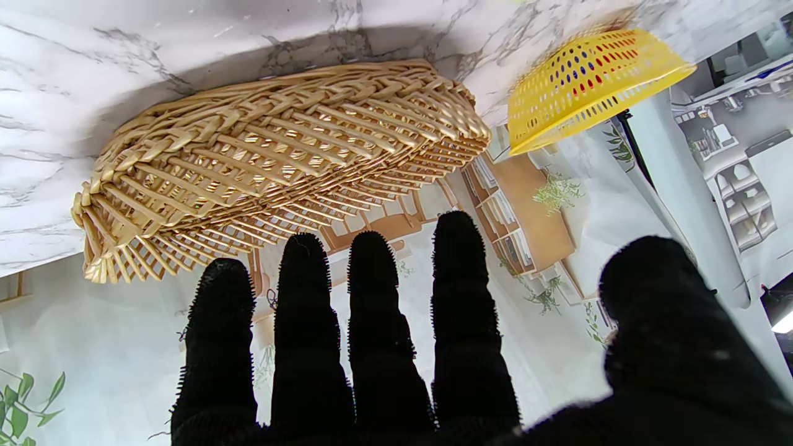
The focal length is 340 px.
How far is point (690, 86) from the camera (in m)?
1.988
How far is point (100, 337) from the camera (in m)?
0.537
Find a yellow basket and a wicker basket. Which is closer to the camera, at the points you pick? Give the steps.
Yellow basket: pixel (615, 65), depth ≈ 30.6 cm
Wicker basket: pixel (246, 163), depth ≈ 16.9 cm
Compare the depths: 16.9 < 30.6
Closer: wicker basket
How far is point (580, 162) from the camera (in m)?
1.100
